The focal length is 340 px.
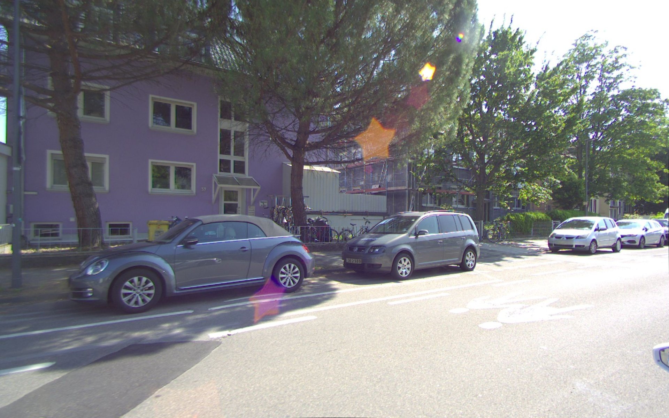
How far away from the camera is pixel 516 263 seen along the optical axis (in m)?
10.1

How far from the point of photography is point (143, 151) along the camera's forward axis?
14.7 metres

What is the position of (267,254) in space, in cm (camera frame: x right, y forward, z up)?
(-130, 636, -76)

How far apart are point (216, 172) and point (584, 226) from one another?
16.4 meters

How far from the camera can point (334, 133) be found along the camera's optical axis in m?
10.9

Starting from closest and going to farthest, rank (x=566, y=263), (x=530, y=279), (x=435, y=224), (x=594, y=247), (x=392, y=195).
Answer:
(x=530, y=279)
(x=435, y=224)
(x=566, y=263)
(x=594, y=247)
(x=392, y=195)

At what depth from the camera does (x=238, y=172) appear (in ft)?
55.9

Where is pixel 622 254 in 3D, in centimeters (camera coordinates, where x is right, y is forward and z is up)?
(1056, 1269, -152)

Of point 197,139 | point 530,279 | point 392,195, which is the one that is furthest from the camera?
point 392,195

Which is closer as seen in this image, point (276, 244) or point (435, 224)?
point (276, 244)

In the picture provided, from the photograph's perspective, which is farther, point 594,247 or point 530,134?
point 530,134

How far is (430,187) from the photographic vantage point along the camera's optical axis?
2174 centimetres

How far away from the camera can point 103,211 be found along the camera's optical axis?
13974 mm

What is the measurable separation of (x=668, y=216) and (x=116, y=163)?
3050 centimetres

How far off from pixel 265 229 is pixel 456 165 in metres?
22.7

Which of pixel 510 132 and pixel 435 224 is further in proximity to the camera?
pixel 510 132

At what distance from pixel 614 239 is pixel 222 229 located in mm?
17785

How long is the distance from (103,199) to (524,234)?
71.7 feet

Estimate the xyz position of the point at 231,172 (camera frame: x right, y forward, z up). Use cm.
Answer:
(-521, 1685, 184)

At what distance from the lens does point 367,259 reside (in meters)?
8.04

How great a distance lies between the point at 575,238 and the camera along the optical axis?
47.4 feet

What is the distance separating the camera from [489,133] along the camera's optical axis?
18790 mm

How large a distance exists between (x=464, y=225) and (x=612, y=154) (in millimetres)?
28359
